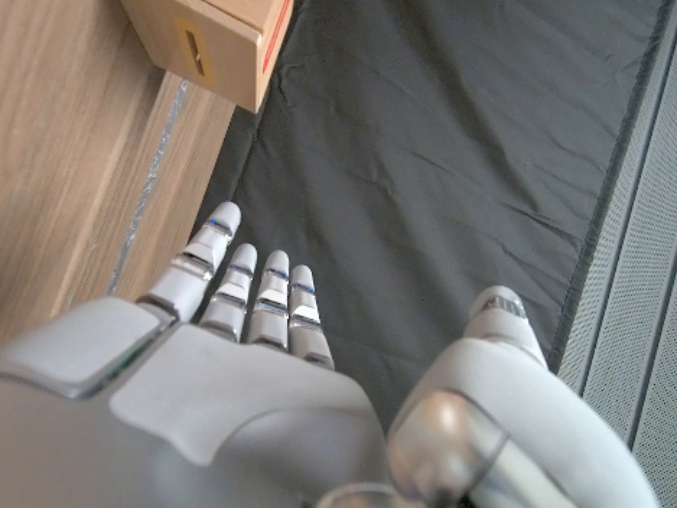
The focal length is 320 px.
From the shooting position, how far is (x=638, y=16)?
849mm

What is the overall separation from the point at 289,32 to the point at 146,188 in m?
0.476

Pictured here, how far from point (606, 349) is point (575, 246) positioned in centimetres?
101.9

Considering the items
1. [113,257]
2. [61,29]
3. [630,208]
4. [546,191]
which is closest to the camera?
[61,29]

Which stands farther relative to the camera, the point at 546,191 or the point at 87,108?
the point at 546,191

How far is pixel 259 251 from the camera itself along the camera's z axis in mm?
598

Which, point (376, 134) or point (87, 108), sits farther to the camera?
point (376, 134)

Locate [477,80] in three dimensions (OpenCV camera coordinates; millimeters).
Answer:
(296, -348, 746)

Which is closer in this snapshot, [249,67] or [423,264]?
[249,67]

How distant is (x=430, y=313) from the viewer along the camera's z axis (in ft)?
2.303

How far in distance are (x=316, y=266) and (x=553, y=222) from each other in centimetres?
56.3

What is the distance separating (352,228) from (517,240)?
0.386 m

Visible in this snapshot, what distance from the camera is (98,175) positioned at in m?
0.220

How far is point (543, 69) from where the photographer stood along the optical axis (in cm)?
78.9

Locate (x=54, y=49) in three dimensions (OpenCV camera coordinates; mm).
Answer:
(-142, -94, 150)

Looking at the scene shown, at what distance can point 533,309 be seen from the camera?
773mm

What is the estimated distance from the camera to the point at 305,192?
628 mm

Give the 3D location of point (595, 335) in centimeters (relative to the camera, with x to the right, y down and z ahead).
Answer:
(112.4, 33.7, 153.0)

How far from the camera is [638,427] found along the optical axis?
53.34 inches

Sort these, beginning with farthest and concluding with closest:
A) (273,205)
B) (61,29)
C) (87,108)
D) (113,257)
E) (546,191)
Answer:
1. (546,191)
2. (273,205)
3. (113,257)
4. (87,108)
5. (61,29)

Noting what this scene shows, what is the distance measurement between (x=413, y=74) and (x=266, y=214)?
415mm

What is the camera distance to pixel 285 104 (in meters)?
0.622

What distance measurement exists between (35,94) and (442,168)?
68.4 centimetres
